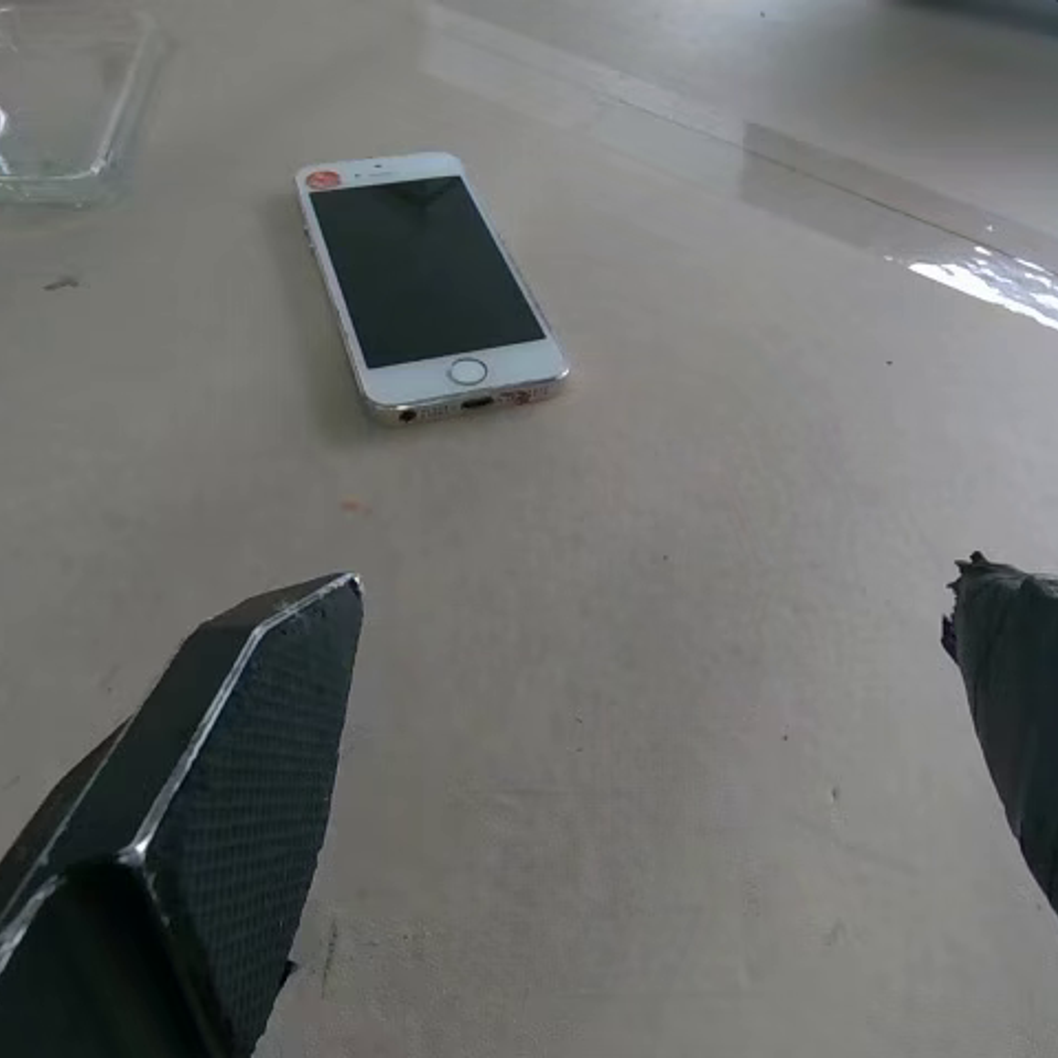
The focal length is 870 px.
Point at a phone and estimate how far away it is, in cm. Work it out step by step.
Position in the image: (422, 278)
Opposite edges: (336, 311), (508, 255)
Span in the image = √((508 - 336)² + (311 - 255)²) = 181 px
Real span ≈ 5.4 cm
Distance = focal length × real span / span in the image = 870 × 5.4 / 181 = 26.0 cm
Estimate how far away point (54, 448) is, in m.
0.204
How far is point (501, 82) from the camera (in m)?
0.336
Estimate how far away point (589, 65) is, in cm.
34.8
